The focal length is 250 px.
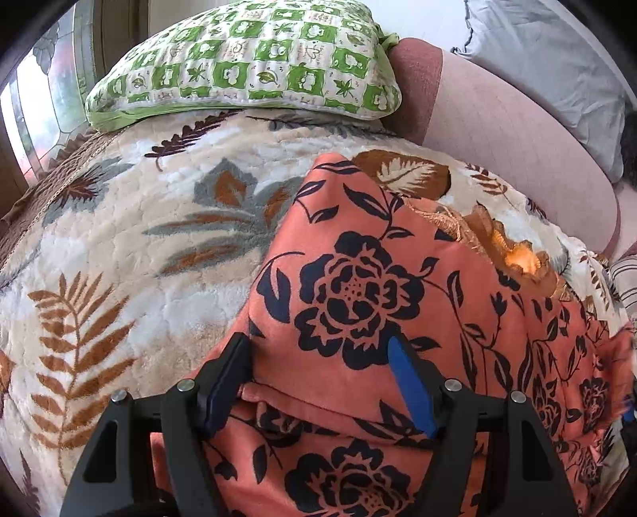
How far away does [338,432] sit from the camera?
0.335ft

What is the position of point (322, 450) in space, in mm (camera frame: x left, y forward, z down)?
(-2, 98, 88)

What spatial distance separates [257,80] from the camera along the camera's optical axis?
223 millimetres

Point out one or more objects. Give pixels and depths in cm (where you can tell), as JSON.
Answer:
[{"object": "orange garment", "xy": [358, 278], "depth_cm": 13.6}, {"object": "green-and-white quilted pillow", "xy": [247, 60]}, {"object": "grey pillow", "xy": [557, 68]}, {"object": "pink bolster", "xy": [509, 131]}, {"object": "window", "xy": [40, 100]}, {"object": "leaf-patterned fleece blanket", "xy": [159, 259], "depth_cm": 15.6}]

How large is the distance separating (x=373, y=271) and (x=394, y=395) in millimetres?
71

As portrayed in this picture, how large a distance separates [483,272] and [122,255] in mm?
292

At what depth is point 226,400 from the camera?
77 millimetres

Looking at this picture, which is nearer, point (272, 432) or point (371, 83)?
point (272, 432)

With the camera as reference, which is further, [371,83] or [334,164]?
[371,83]

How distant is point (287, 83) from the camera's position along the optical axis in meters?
0.229

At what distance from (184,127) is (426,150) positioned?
0.367 m

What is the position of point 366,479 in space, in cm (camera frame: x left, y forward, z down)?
(-2.6, 9.2, 10.8)

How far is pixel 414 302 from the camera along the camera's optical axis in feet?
0.452

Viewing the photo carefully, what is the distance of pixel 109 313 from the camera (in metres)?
0.125

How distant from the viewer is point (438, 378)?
0.254ft

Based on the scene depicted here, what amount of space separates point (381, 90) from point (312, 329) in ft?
0.968

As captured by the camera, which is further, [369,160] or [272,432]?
[369,160]

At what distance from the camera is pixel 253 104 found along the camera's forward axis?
25.3cm
